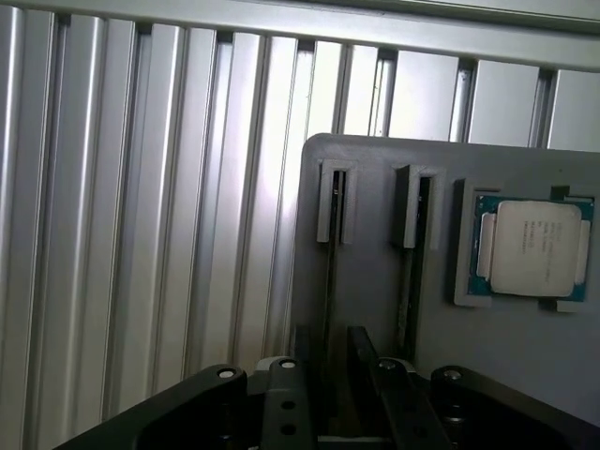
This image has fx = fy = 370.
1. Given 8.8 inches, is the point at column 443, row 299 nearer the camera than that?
yes
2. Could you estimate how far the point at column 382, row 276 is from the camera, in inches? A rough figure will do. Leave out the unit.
7
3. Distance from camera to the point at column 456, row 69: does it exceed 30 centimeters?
no
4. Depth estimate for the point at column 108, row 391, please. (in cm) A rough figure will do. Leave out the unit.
19
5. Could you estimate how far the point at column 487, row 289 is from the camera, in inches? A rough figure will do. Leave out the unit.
6
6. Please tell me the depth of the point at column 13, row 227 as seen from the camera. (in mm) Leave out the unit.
184
